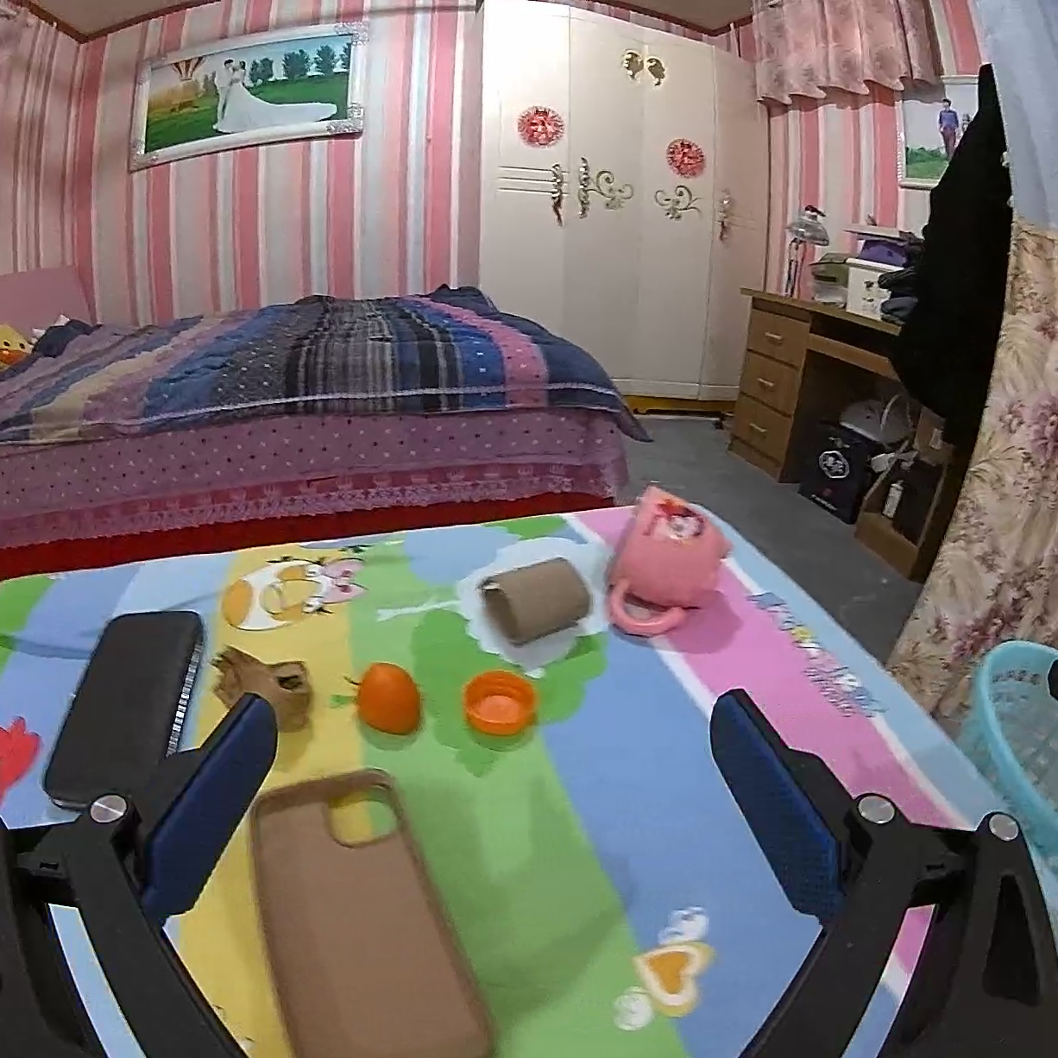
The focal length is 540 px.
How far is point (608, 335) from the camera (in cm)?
239.6
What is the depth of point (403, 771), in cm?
25.0
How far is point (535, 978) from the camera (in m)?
0.159
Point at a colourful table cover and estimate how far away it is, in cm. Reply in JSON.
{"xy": [626, 925], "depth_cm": 17.8}
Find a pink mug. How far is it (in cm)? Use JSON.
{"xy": [670, 555], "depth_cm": 33.5}
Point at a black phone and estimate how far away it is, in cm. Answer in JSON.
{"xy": [128, 710], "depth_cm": 24.4}
